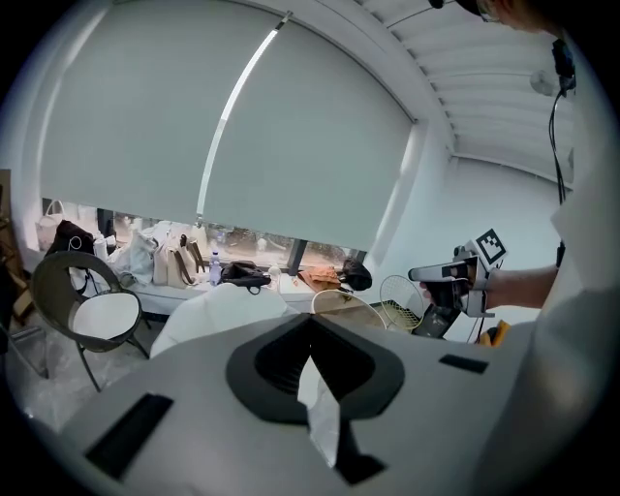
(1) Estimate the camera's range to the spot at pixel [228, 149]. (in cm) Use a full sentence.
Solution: Along the camera's viewing axis, the spot at pixel [228, 149] is 72.2 centimeters out.
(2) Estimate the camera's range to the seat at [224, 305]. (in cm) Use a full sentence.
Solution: Along the camera's viewing axis, the seat at [224, 305] is 68.0 centimeters out.
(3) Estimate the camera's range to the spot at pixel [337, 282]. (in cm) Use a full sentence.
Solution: Along the camera's viewing axis, the spot at pixel [337, 282] is 136.1 centimeters out.
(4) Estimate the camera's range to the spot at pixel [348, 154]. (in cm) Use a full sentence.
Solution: Along the camera's viewing axis, the spot at pixel [348, 154] is 108.7 centimeters out.
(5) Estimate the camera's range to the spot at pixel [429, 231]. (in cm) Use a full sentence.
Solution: Along the camera's viewing axis, the spot at pixel [429, 231] is 192.2 centimeters out.
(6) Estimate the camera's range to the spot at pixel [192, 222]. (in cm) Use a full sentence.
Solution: Along the camera's viewing axis, the spot at pixel [192, 222] is 78.3 centimeters out.
